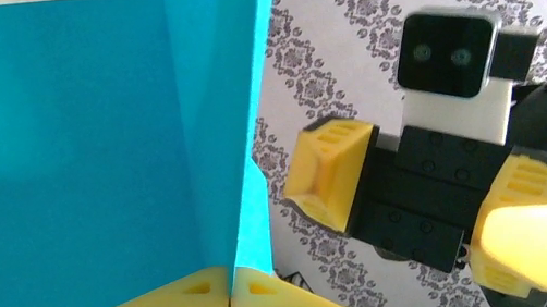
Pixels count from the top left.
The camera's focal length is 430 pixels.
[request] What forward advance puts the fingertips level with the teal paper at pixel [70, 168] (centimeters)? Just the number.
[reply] 5.8
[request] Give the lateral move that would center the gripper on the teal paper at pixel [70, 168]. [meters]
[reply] left 0.055
